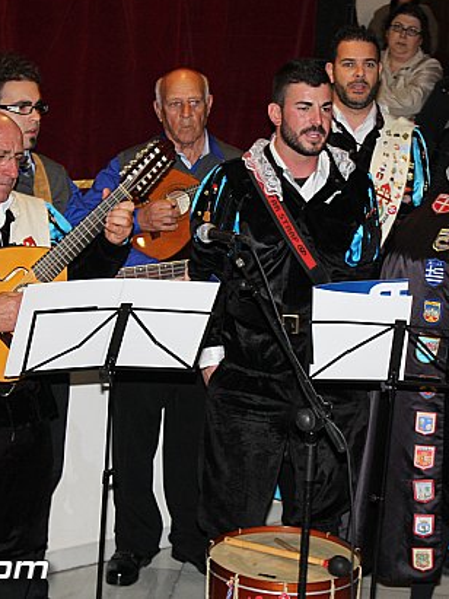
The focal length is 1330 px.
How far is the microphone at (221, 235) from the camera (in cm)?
432.0
